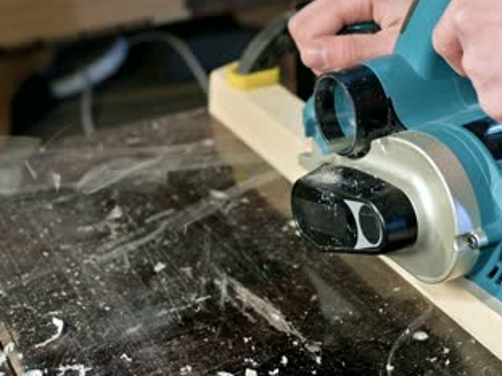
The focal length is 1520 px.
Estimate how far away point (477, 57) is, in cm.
96.9
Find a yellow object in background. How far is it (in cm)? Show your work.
Pixel: (251, 77)
Edges: (227, 77), (279, 77)
Size in pixels = 279 − 227 = 52 px
Real size ≈ 4.5 cm
Depth = focal length × real size / size in pixels = 1520 × 4.5 / 52 = 131.5 cm
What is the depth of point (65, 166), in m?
1.265
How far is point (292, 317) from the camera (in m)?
1.041
